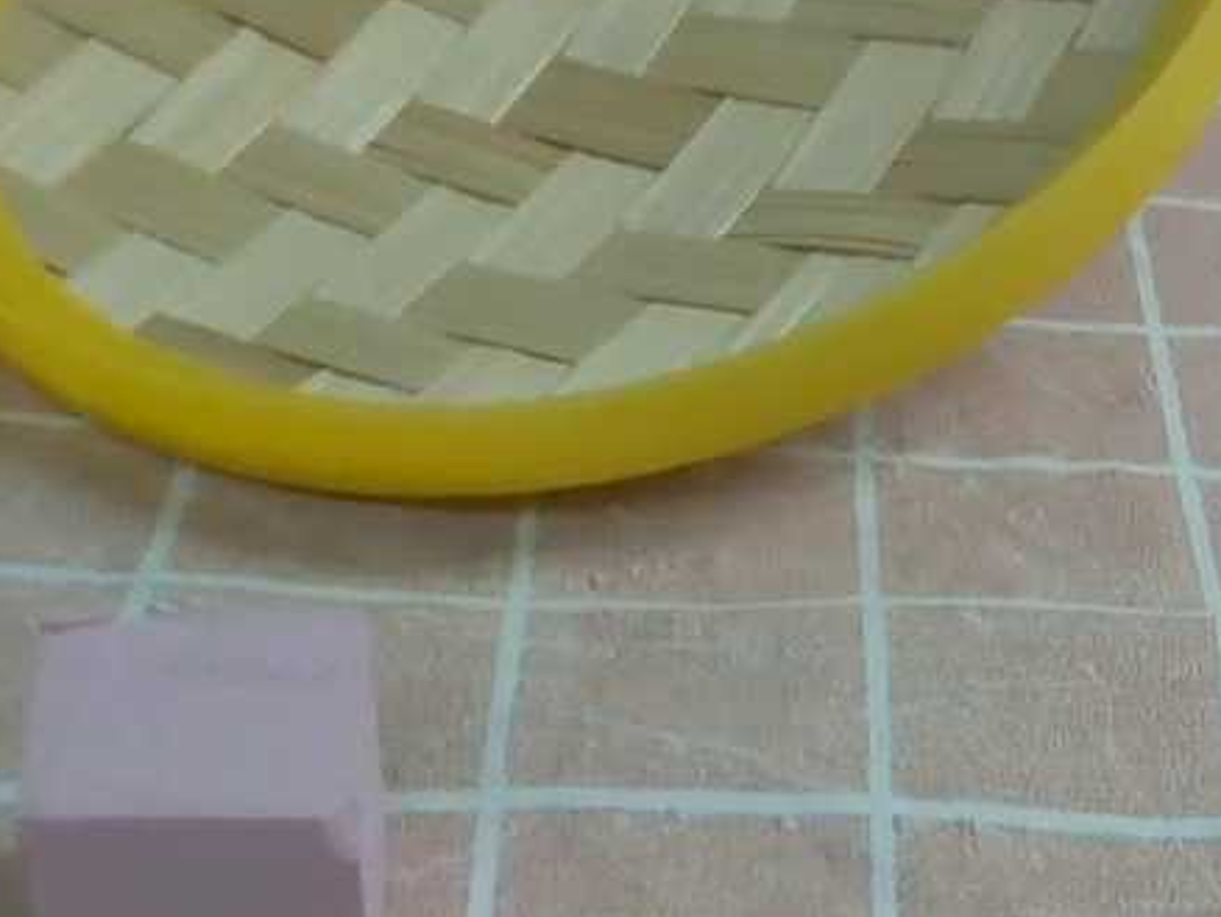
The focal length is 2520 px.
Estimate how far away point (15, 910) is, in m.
0.30
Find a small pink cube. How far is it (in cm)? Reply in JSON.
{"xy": [207, 826], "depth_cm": 26.1}
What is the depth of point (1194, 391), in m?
0.39
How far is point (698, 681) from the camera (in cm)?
33.5
